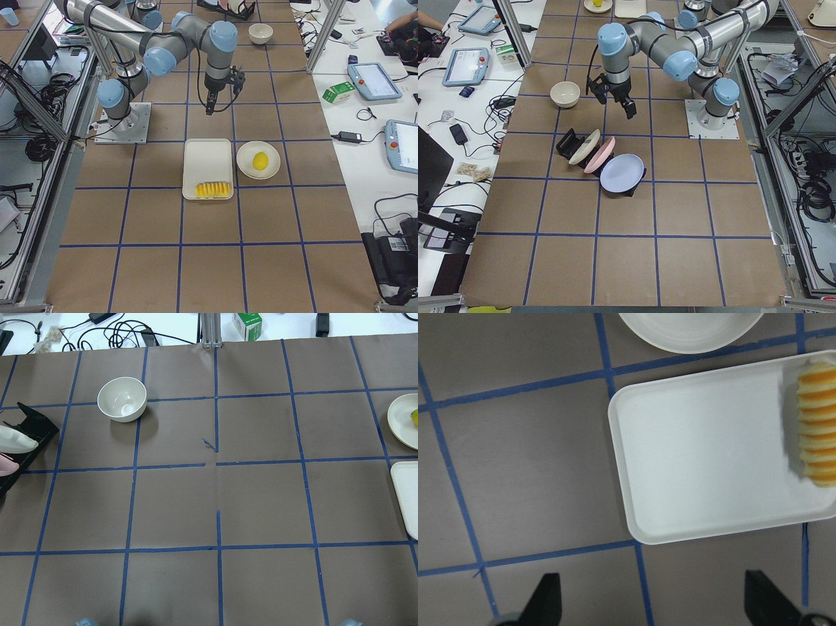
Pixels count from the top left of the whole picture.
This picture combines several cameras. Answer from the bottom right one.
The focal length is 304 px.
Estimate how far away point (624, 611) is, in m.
0.478
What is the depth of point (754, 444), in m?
0.404
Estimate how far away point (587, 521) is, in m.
0.438
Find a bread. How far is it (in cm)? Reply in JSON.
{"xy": [815, 424], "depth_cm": 36.2}
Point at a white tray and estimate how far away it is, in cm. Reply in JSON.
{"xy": [699, 457], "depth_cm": 41.0}
